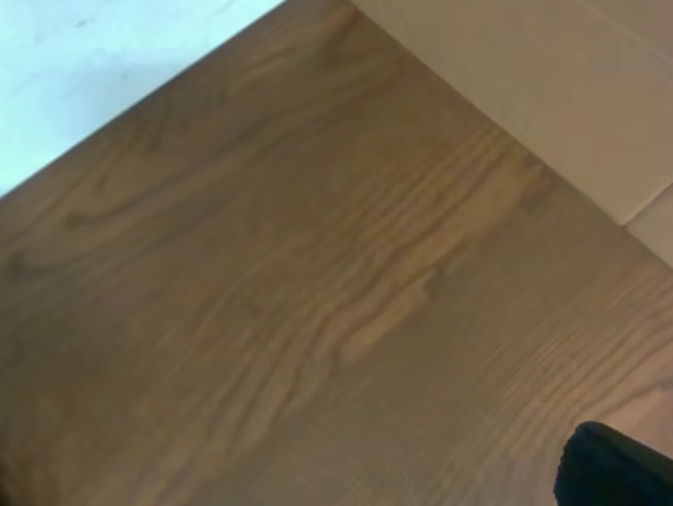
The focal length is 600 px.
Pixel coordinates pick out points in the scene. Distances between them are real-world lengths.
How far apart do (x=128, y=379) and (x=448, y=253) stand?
0.314m

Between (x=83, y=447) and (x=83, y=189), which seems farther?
(x=83, y=189)

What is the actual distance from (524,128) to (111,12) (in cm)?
39.7

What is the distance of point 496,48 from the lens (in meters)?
0.562

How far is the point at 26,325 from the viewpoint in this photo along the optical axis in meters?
0.525

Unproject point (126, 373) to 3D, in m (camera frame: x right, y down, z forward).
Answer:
(-0.189, 0.109, 0.514)

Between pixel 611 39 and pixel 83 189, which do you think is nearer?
pixel 611 39

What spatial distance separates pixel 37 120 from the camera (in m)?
0.537

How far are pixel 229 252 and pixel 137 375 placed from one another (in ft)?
0.470

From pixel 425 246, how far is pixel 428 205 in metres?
0.042

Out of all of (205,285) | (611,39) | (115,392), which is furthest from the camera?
(205,285)

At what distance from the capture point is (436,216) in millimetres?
589

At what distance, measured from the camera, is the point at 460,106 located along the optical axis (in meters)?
0.638

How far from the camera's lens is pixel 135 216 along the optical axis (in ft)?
1.881

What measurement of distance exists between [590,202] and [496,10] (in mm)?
199

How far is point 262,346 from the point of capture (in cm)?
53.2

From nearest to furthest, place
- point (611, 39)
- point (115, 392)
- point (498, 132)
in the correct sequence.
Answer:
point (611, 39), point (115, 392), point (498, 132)

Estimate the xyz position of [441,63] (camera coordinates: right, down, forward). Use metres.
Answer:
(0.103, -0.192, 0.636)

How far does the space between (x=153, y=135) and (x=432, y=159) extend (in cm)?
28.5

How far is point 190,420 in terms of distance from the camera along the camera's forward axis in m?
0.504

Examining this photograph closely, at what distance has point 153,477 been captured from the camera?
484 millimetres

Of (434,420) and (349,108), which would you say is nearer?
(434,420)

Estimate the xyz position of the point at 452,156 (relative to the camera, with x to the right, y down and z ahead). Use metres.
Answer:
(0.110, -0.095, 0.616)
